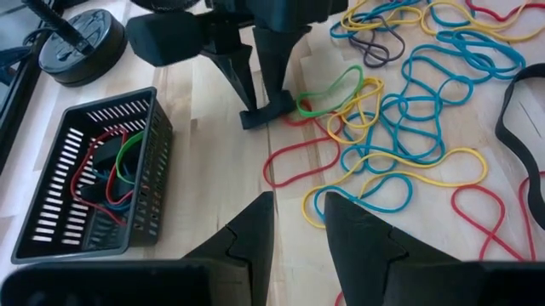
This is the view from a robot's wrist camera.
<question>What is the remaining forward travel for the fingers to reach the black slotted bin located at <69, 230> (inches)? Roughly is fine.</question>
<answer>Approx. 5 in.</answer>
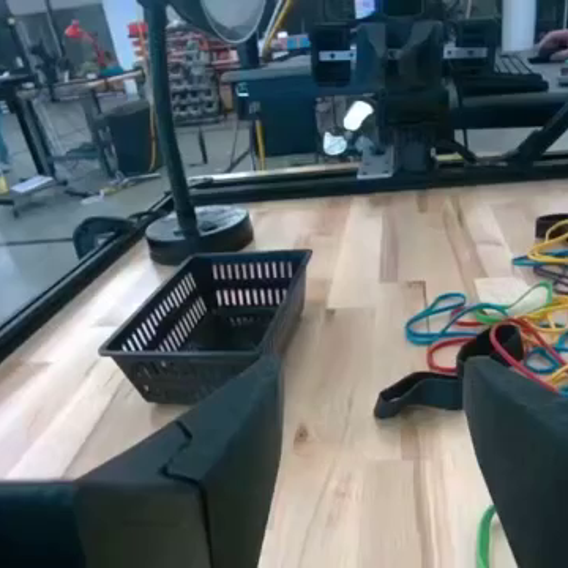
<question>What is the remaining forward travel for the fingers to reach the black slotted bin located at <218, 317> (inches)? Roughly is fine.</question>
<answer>Approx. 14 in.</answer>
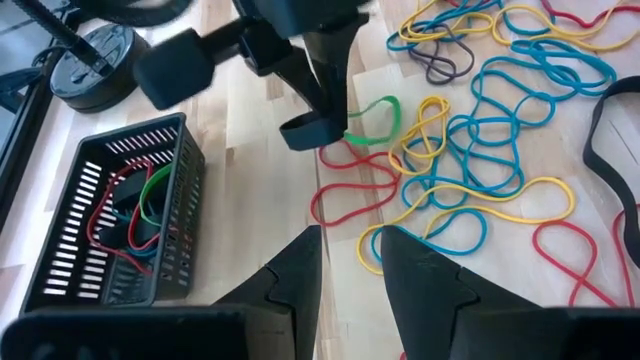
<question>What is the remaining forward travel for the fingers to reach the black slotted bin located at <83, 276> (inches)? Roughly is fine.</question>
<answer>Approx. 5 in.</answer>
